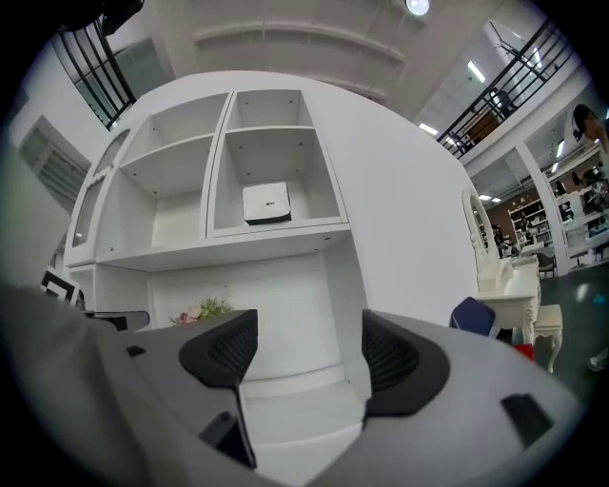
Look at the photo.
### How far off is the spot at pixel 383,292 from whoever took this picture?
about 48.6 cm

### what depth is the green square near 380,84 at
no green square in view

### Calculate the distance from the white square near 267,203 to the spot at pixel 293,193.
about 33.1 cm

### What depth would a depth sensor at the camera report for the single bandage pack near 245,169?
no single bandage pack in view

